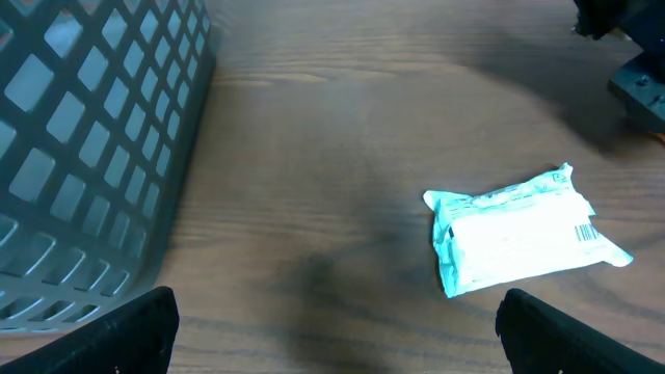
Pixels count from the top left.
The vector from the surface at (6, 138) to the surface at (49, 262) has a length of 61 mm.
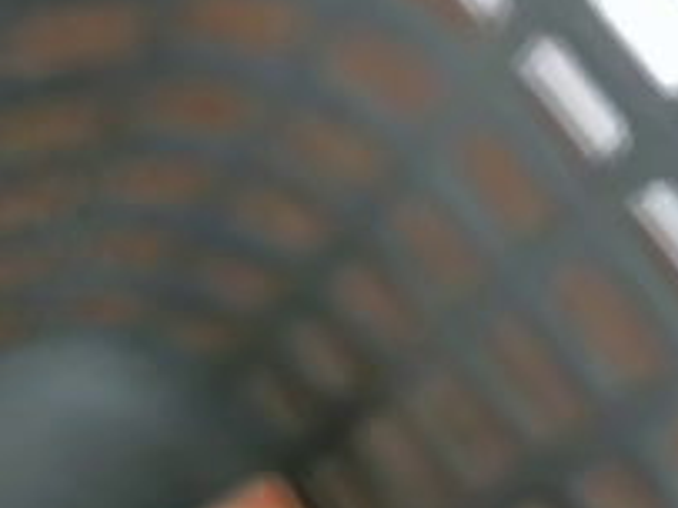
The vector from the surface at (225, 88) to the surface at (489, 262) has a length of 63 mm.
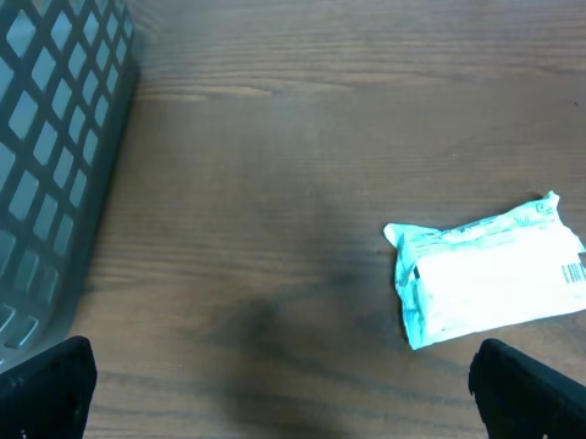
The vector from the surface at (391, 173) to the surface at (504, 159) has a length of 89 mm.
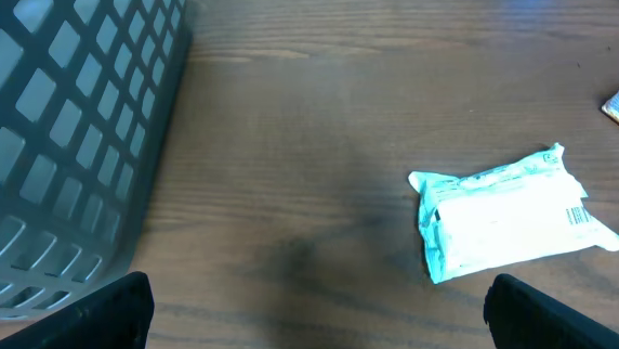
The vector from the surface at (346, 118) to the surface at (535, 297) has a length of 255 mm.
